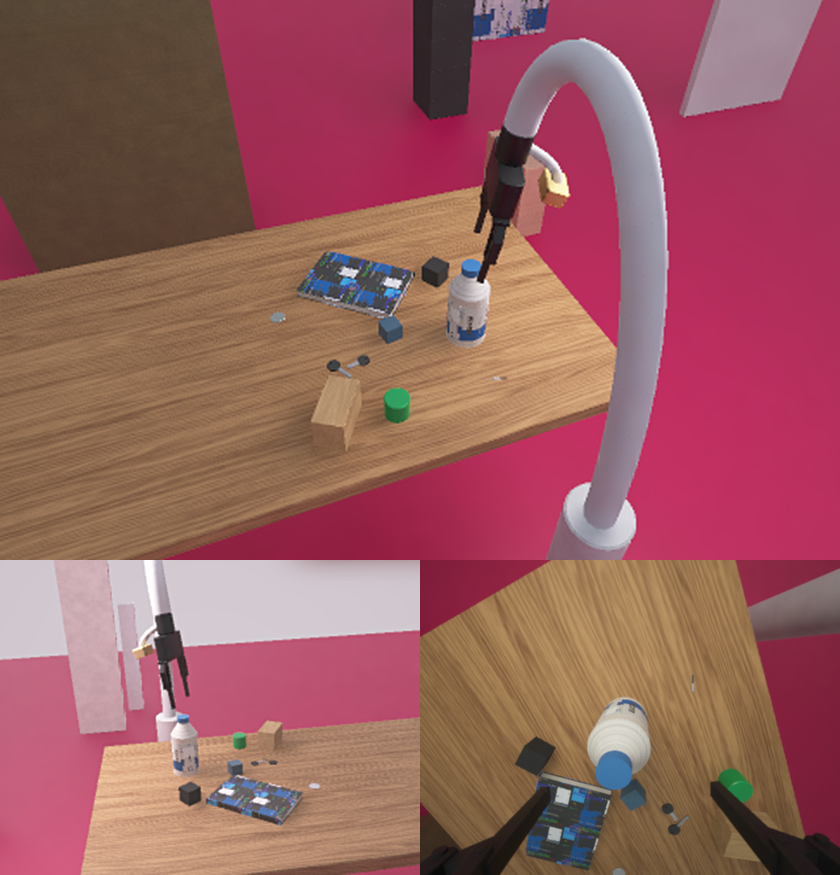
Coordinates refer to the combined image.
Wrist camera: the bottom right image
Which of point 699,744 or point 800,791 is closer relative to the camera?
point 699,744

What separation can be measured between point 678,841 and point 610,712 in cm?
30.0

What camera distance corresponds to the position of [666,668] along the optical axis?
0.930ft

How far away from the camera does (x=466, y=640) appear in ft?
0.93

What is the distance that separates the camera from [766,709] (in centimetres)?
29.5

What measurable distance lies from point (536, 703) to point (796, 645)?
1.03 m

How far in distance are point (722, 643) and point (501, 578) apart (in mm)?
948

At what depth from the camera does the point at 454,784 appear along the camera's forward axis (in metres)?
0.36

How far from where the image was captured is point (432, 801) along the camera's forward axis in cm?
37.0

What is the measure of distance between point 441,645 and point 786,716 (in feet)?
3.88

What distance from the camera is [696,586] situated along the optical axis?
252 millimetres

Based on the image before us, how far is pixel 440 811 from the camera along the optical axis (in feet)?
1.24

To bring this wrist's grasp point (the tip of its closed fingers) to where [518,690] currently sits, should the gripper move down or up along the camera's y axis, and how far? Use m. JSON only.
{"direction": "up", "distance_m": 0.088}

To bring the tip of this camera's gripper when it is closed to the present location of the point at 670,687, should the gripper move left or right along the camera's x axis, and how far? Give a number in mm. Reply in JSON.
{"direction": "right", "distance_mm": 58}

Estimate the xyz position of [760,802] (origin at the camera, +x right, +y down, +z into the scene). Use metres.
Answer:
(0.221, 0.146, 0.344)

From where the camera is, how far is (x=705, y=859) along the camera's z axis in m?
0.39

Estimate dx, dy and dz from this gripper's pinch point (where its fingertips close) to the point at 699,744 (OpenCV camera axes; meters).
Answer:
(0.108, -0.007, 0.184)

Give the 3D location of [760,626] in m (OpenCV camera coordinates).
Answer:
(0.283, -0.197, 0.440)

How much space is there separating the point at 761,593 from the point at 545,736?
947 mm

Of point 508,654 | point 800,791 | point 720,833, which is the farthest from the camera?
point 800,791

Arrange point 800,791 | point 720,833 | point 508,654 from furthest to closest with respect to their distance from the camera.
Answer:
point 800,791 > point 720,833 > point 508,654

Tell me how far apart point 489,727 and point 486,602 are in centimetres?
18.0

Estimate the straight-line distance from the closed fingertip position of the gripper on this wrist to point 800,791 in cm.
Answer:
131.4

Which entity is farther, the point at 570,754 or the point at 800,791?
the point at 800,791

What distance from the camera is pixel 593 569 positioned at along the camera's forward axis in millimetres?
251

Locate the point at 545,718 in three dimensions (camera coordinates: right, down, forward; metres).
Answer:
(-0.130, 0.001, 0.312)

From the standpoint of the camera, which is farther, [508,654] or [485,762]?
[485,762]
